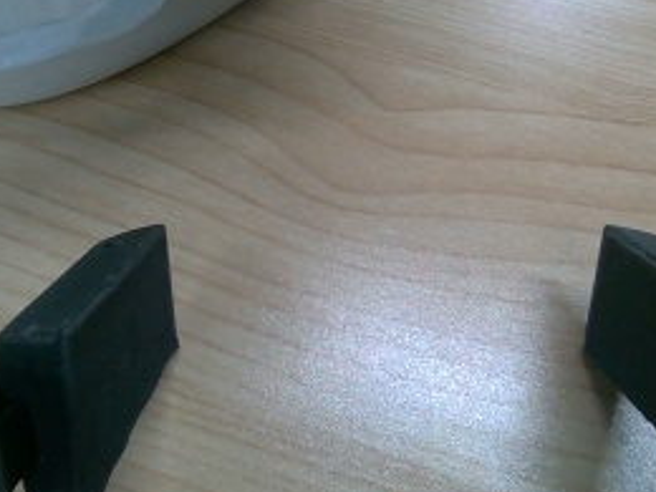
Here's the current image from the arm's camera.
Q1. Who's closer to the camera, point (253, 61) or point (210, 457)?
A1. I'd say point (210, 457).

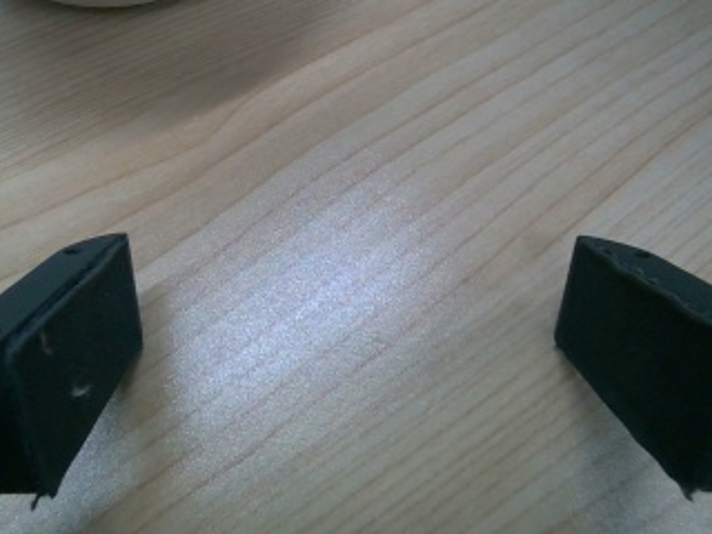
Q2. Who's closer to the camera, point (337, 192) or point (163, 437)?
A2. I'd say point (163, 437).

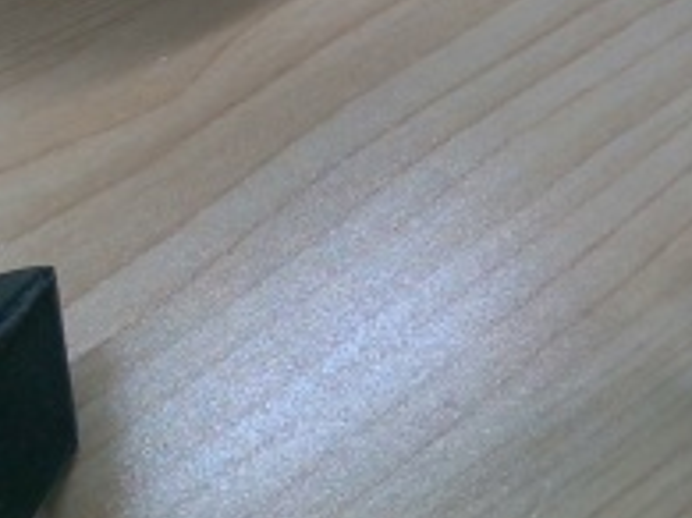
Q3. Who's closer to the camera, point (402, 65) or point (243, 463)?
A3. I'd say point (243, 463).

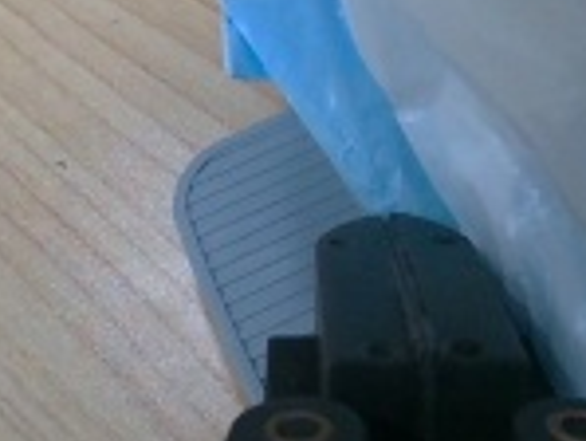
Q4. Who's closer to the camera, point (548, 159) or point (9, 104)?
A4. I'd say point (548, 159).

